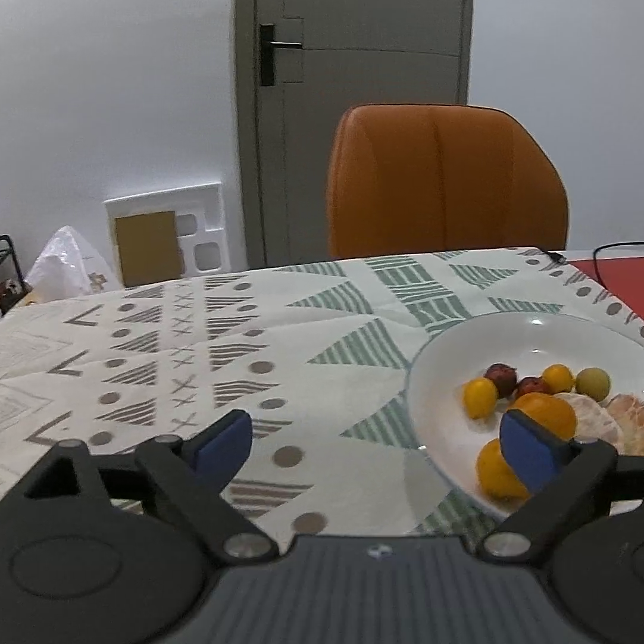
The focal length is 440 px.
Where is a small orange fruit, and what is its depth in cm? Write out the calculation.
Position in the image: (479, 395)
Edge pixels: (477, 378), (483, 417)
Apparent size = sqrt((483 - 477)^2 + (417 - 378)^2) = 39 px
True size: about 2.7 cm
Distance from the camera = focal length * true size / apparent size = 440 * 2.7 / 39 = 30.5 cm
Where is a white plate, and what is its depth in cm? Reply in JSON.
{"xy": [525, 341], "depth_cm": 33.4}
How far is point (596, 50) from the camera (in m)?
0.934
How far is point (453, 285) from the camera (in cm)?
46.2
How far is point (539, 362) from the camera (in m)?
0.328
